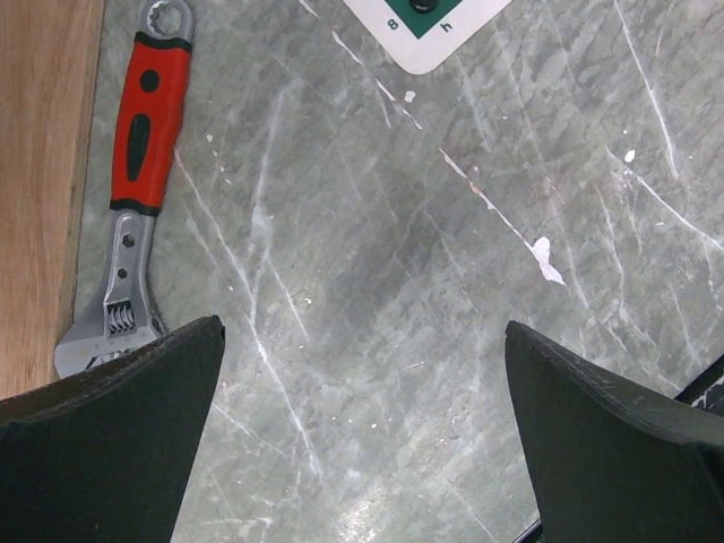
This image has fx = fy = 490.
[request] At what distance from the camera does the spot at pixel x=552, y=198 appear? Roughly is fine.
[reply] Roughly 0.30 metres from the viewpoint.
[request] Which lies at the greater depth: the spot at pixel x=132, y=437 or the spot at pixel x=663, y=218?
[reply] The spot at pixel x=663, y=218 is the more distant one.
[request] How far does the camera sit from the spot at pixel x=325, y=229? Roughly is fine.
[reply] Depth: 0.31 metres.
